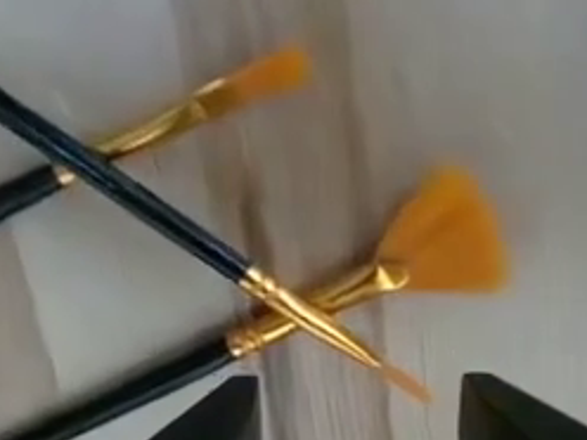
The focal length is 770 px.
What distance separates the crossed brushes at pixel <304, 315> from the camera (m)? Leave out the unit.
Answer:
0.131
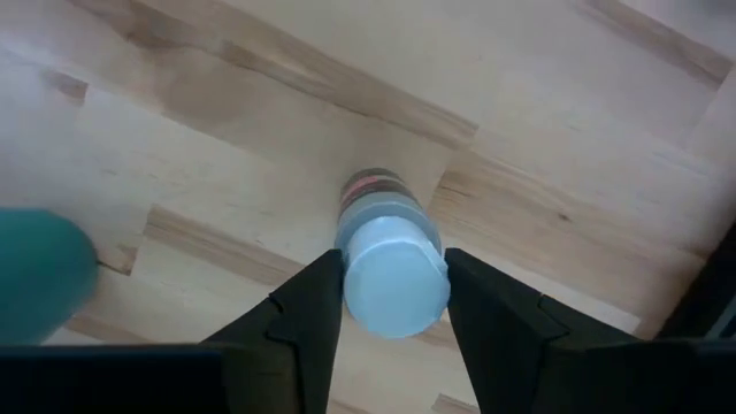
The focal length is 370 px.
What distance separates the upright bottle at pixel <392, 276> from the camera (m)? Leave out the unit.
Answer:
0.091
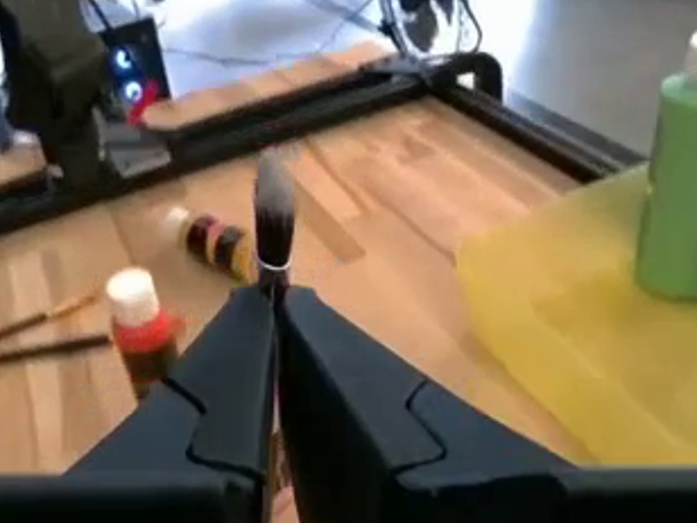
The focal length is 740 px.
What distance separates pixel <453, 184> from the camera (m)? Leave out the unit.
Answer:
0.636
